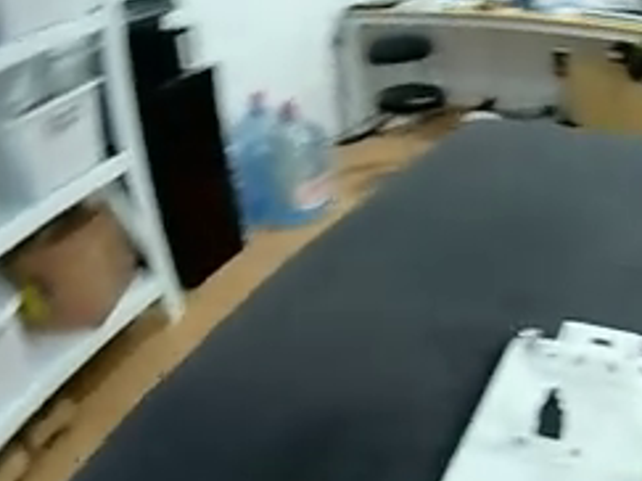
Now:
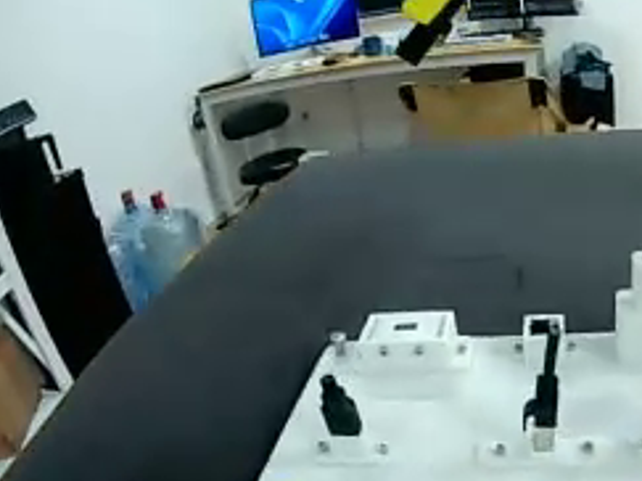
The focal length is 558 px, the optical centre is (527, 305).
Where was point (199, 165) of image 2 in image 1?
[331, 79]
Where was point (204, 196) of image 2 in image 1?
[331, 111]
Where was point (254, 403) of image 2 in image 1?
[445, 378]
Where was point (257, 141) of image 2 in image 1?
[398, 69]
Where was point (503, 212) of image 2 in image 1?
out of view
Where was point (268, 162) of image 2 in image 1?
[405, 93]
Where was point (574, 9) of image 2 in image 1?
out of view
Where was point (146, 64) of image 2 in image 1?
out of view
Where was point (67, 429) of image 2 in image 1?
[233, 360]
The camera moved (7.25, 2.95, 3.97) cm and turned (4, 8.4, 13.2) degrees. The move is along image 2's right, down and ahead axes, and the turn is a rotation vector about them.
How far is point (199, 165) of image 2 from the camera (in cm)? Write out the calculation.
Match in image 1: (331, 79)
Lens distortion: too large to triangulate
Depth: about 227.4 cm
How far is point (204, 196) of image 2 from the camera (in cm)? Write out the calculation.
Match in image 1: (331, 111)
Lens distortion: too large to triangulate
Depth: about 233.3 cm
